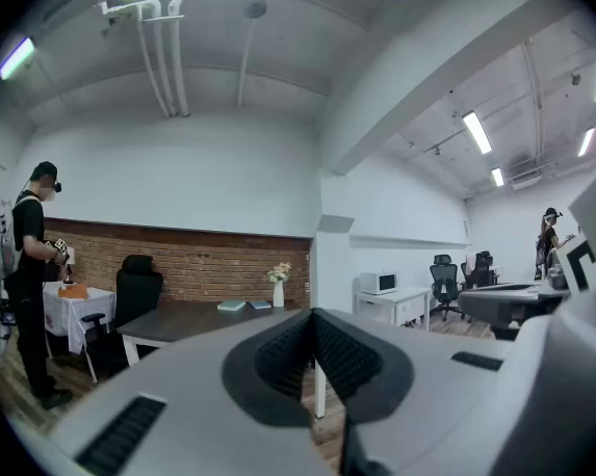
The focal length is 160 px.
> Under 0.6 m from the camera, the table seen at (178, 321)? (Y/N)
N
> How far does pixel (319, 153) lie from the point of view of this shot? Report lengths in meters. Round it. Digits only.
1.8
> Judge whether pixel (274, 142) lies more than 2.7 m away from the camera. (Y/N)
N
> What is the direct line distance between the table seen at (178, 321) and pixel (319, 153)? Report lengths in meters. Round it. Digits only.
2.1
